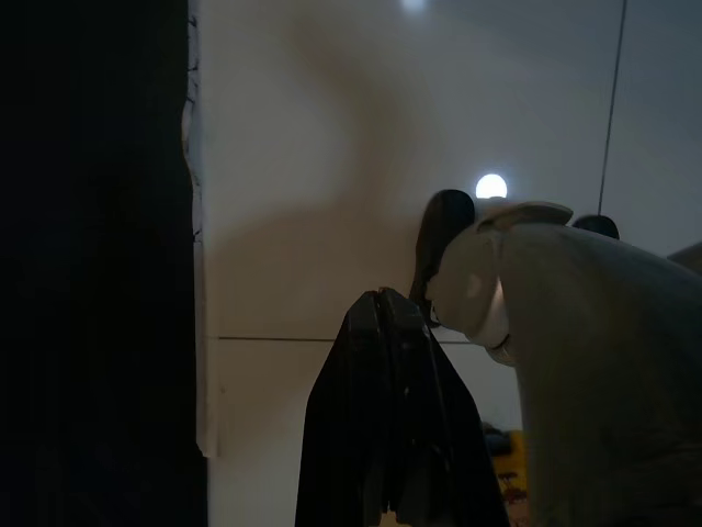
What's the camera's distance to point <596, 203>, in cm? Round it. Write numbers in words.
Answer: sixty-one centimetres
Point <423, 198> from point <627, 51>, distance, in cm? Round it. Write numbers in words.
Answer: thirty-three centimetres
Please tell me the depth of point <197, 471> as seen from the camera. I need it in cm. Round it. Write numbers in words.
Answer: fifty-nine centimetres
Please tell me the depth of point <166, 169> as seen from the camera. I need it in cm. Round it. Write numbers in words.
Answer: fifty-four centimetres
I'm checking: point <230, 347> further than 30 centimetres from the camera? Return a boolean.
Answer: true
